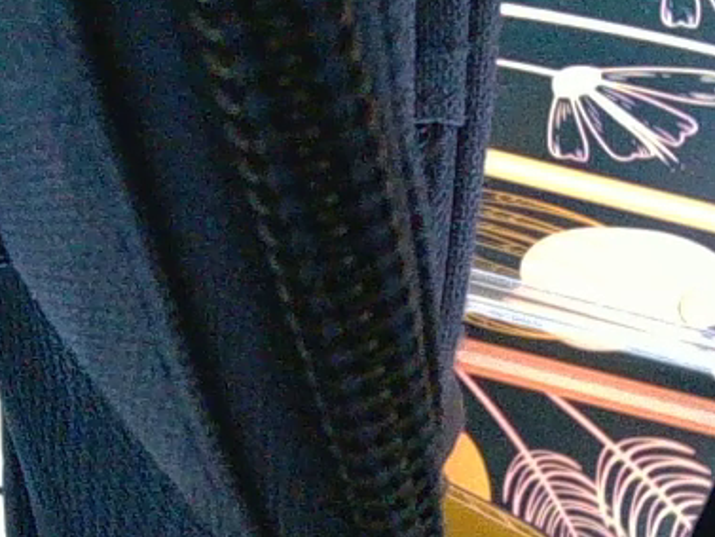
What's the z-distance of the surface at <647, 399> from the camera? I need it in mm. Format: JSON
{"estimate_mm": 906}
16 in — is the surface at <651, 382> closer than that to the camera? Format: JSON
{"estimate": false}
